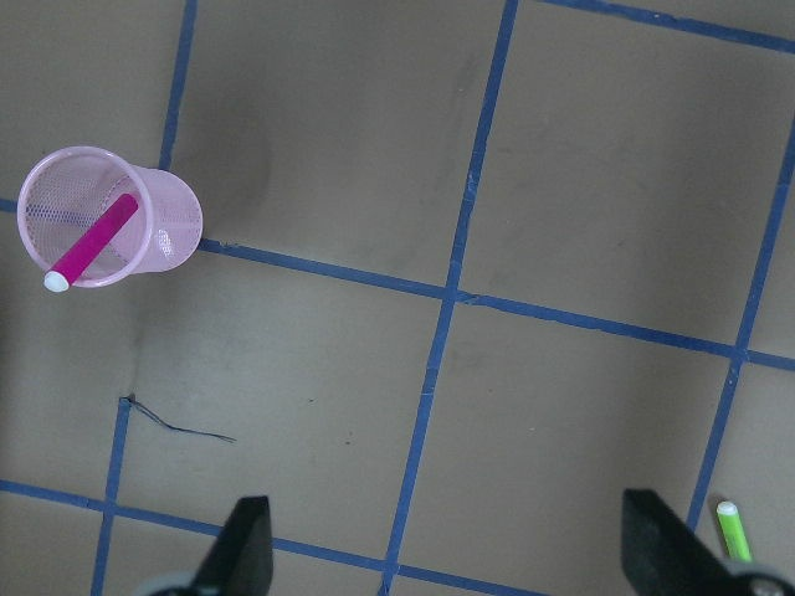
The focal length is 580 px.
Question: Does the end effector need a leftward or rightward shift to align with the pink pen at <87, 248>?
Answer: Left.

Question: To get the pink pen at <87, 248> straight ahead of the gripper, up or down in its camera view?
Answer: Up.

Question: How far forward along the tool axis does the pink pen at <87, 248> sit relative to the gripper's fingertips? Round it. Write numbers in words.
Answer: Twenty-one centimetres.

